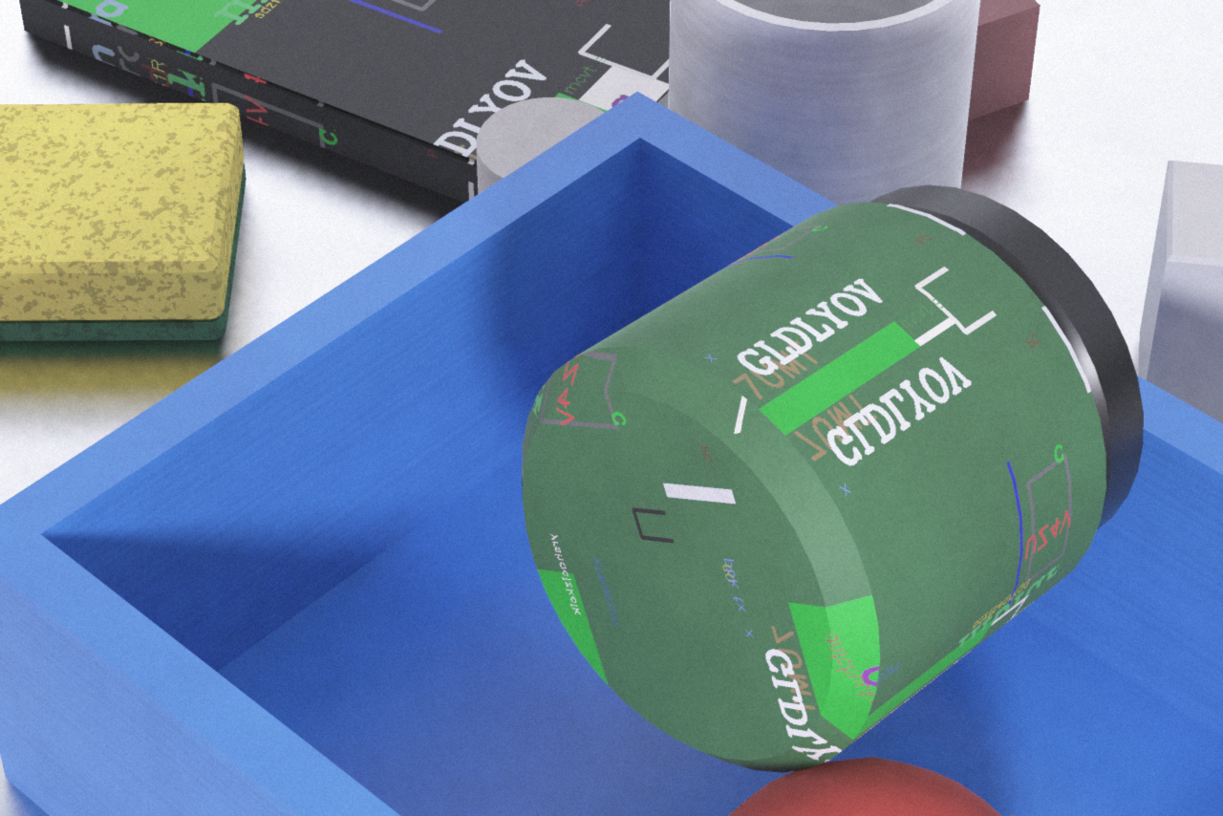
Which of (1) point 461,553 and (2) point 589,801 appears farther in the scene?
(1) point 461,553

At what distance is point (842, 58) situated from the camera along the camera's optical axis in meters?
0.682

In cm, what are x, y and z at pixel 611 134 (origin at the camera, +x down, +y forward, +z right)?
(-6.3, 67.2, 0.0)

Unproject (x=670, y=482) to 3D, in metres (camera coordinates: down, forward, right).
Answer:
(0.013, 0.530, 0.011)

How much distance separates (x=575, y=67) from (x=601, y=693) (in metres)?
0.214

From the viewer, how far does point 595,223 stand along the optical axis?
2.214 ft

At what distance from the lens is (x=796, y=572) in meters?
0.516

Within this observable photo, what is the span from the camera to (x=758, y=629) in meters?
0.531

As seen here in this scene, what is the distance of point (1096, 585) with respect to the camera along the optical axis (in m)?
0.638

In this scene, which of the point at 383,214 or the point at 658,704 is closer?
the point at 658,704

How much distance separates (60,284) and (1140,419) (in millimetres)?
283

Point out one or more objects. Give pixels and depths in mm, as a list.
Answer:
- jar (829, 471): 512 mm

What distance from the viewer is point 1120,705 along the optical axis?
0.641 meters

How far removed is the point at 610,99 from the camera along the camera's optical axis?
0.780 meters

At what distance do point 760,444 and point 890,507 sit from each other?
2.7 centimetres

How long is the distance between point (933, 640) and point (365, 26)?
1.095 feet

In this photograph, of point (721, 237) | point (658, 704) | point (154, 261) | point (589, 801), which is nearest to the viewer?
point (658, 704)

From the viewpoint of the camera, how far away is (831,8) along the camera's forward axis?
76.0 centimetres
